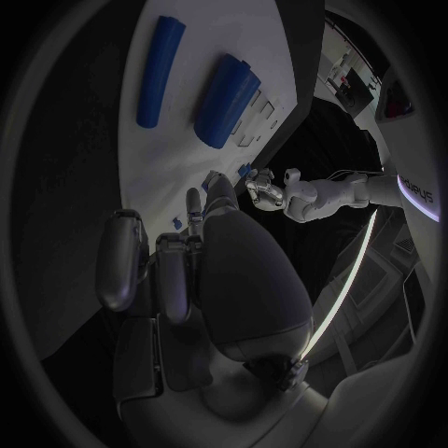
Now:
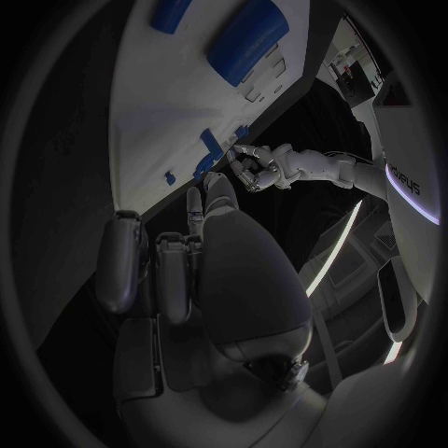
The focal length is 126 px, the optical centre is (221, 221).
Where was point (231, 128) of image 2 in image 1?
[233, 169]
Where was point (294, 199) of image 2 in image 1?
[306, 223]
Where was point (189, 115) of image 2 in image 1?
[188, 172]
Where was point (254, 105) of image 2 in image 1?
[251, 146]
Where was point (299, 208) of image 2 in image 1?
[312, 232]
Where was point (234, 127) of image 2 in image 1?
[236, 168]
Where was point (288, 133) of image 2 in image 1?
[295, 158]
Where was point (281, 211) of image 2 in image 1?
[294, 237]
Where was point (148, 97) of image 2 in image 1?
[151, 167]
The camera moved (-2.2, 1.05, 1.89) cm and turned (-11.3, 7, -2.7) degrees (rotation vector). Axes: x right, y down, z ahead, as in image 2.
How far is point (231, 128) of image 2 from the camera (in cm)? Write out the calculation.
In image 1: (233, 169)
Lens distortion: too large to triangulate
Depth by eye ≈ 25.3 cm
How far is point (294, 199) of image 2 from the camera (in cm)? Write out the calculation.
In image 1: (306, 223)
Lens distortion: too large to triangulate
Depth by eye ≈ 102.7 cm
